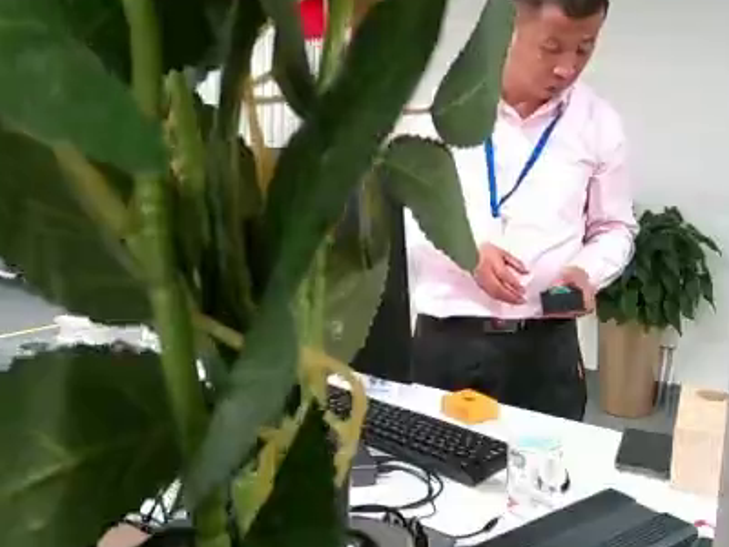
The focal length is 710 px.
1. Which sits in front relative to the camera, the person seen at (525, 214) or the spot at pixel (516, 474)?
the spot at pixel (516, 474)
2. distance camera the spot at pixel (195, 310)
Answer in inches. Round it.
about 4 inches
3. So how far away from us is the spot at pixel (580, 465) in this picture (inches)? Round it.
about 42 inches
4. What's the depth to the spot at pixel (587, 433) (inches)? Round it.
about 47 inches
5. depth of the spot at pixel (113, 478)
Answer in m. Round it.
about 0.08 metres
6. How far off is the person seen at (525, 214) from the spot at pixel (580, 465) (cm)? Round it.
about 53 centimetres
